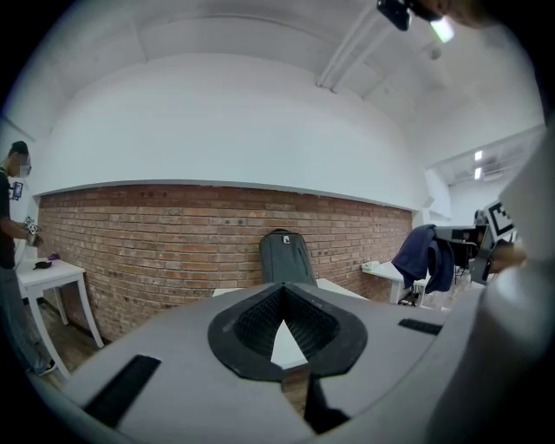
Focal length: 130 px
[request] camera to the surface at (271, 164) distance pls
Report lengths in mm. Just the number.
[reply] 776
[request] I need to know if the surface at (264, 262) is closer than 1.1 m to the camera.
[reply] yes
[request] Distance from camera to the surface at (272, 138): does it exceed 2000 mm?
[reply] no
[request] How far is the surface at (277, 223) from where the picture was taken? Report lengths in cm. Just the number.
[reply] 90
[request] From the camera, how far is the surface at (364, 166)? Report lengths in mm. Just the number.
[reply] 1029
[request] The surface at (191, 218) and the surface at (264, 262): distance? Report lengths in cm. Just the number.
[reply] 54
